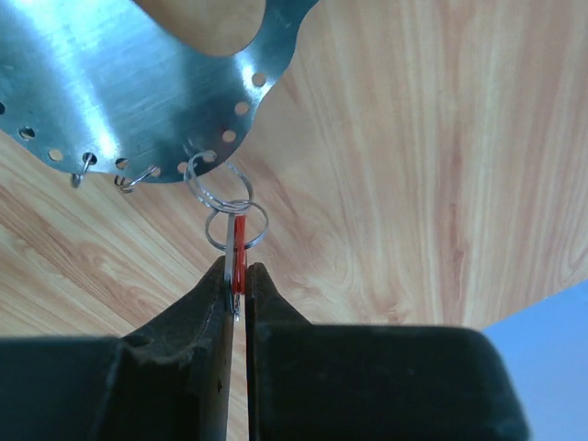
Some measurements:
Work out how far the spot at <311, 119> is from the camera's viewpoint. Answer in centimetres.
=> about 16.9 cm
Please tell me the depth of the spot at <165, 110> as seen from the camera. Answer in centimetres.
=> about 12.5 cm
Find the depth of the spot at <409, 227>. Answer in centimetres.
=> about 24.4 cm
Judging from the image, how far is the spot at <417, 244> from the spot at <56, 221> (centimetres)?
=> about 20.6 cm
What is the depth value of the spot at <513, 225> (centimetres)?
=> about 28.6 cm
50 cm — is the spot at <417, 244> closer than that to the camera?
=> yes
